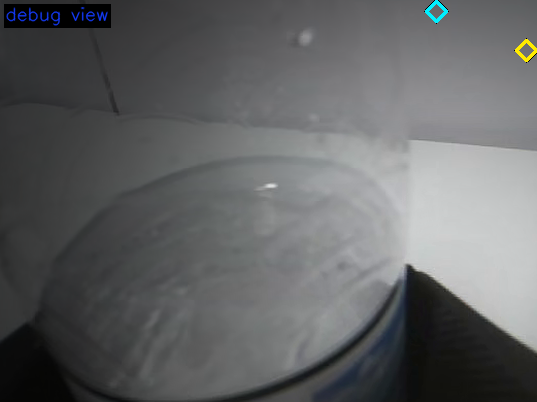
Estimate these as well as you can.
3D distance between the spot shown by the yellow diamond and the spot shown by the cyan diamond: 6.1 cm.
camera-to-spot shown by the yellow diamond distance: 32.5 cm.
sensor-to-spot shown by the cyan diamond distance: 33.9 cm.
